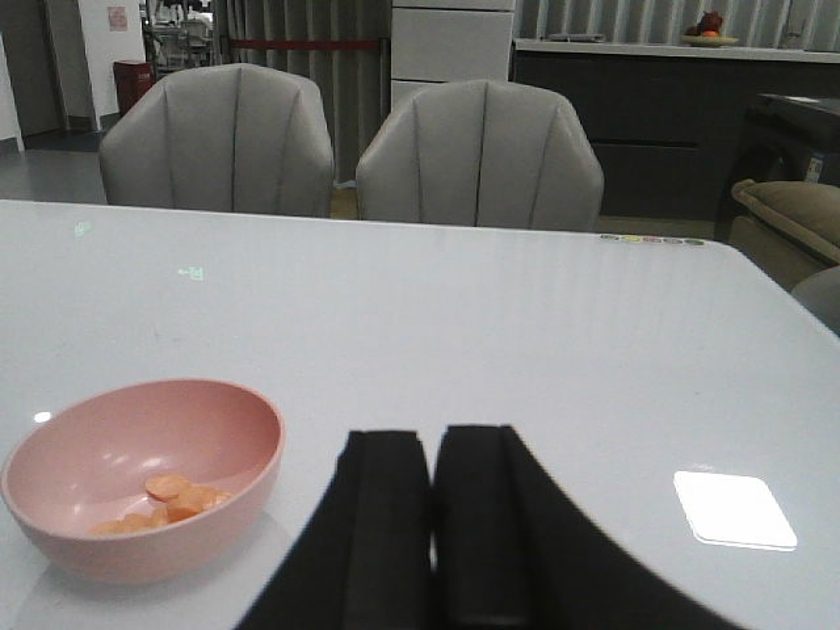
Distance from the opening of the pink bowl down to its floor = 0.048 m
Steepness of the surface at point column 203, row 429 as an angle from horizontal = 59°
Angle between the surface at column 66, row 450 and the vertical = 29°
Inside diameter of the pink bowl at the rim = 0.132 m
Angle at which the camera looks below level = 25°
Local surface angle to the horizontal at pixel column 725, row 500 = 0°
